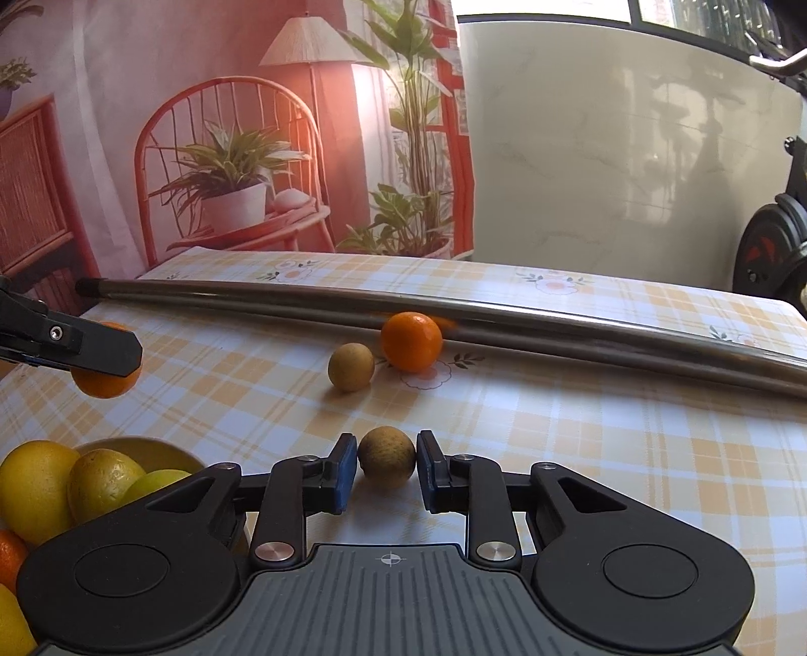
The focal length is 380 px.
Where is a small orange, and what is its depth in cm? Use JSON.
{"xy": [410, 335], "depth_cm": 21.6}
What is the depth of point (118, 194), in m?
0.530
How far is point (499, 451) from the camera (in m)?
0.173
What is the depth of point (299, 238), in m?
0.810
